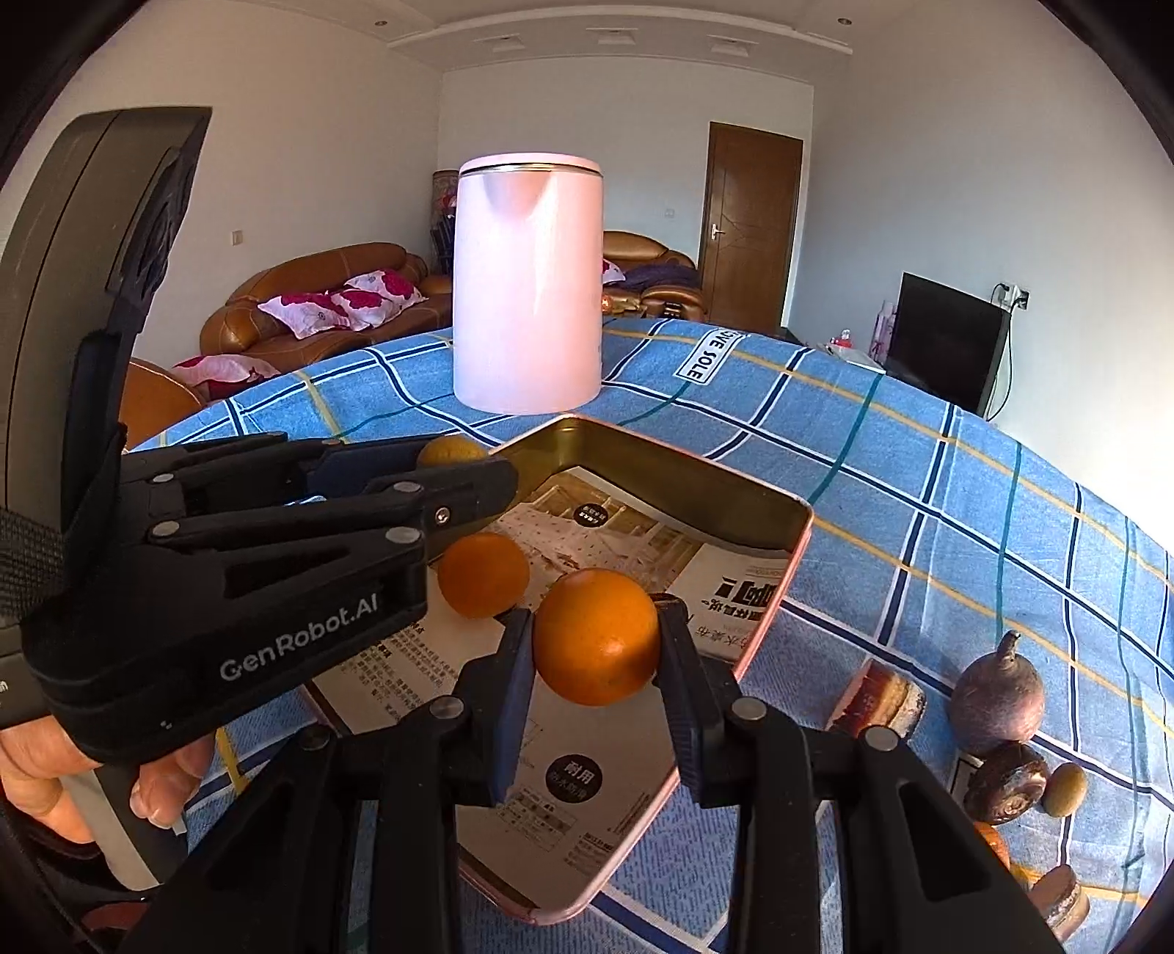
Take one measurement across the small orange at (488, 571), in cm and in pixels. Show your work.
True size ≈ 3.9 cm
Opposite edges: (442, 595), (525, 554)
Apparent size = √((525 - 442)² + (595 - 554)²) = 93 px
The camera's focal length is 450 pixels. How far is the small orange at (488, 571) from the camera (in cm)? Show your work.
Depth = focal length · true size / apparent size = 450 · 3.9 / 93 = 18.9 cm
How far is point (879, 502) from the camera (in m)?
0.28
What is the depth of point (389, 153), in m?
2.67
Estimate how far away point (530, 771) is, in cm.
13.4
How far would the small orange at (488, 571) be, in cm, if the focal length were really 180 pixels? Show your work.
Depth = focal length · true size / apparent size = 180 · 3.9 / 93 = 7.5 cm
